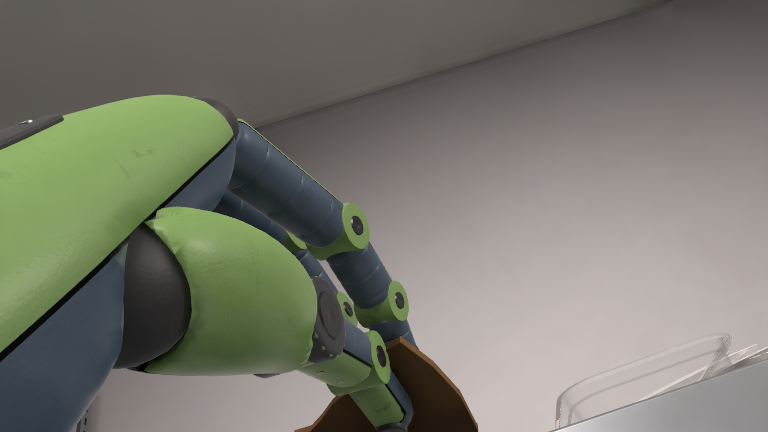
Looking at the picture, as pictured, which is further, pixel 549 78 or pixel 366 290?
pixel 549 78

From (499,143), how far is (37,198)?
2042mm

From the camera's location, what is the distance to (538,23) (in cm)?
232.3

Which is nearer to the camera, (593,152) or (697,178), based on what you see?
(697,178)

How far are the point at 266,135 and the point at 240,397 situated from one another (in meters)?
1.17

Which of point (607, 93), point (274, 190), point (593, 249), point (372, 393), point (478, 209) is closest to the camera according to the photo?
point (274, 190)

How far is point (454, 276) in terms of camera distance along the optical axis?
1684 mm

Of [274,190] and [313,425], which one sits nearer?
[274,190]

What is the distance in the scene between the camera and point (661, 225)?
65.89 inches

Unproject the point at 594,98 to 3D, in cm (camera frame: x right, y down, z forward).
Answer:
(84.7, -47.3, 209.5)

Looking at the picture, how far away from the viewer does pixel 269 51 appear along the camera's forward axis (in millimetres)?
2095

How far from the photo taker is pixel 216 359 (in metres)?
0.09

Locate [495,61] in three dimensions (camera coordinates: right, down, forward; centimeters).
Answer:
(50.4, -69.9, 235.6)

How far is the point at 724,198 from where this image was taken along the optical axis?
169.7 centimetres

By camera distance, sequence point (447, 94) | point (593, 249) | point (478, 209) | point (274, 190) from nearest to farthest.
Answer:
point (274, 190) → point (593, 249) → point (478, 209) → point (447, 94)

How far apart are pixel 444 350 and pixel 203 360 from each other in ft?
4.94

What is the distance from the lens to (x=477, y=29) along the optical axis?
7.435ft

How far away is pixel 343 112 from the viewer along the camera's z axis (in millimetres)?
2309

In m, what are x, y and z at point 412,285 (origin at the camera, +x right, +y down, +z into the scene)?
(0.092, 0.225, 1.689)

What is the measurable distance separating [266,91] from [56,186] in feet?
7.44

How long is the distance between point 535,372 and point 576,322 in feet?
0.66

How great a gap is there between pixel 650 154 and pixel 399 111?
994 millimetres

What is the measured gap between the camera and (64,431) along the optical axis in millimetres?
61
